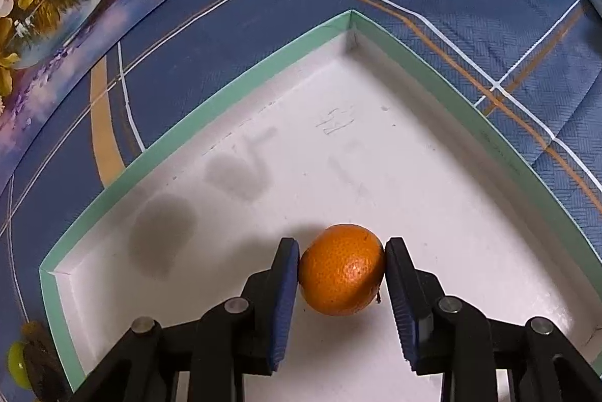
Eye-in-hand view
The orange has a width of 3 cm.
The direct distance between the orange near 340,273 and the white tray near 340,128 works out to 9 cm.
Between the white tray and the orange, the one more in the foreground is the orange.
